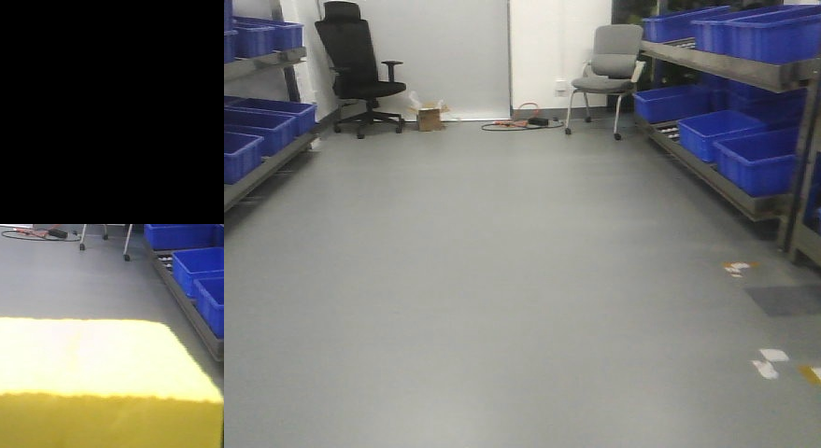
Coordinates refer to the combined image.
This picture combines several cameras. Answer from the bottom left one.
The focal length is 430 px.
pixel 18,273 distance from lens ... 3.03 m
the yellow foam block seen at 70,386 depth ... 0.07 m
pixel 172,248 depth from viewpoint ... 3.25 m
distance from camera to pixel 86,275 ... 3.16 m
estimated depth of pixel 135,264 ... 3.51 m
pixel 78,349 camera range ... 0.09 m
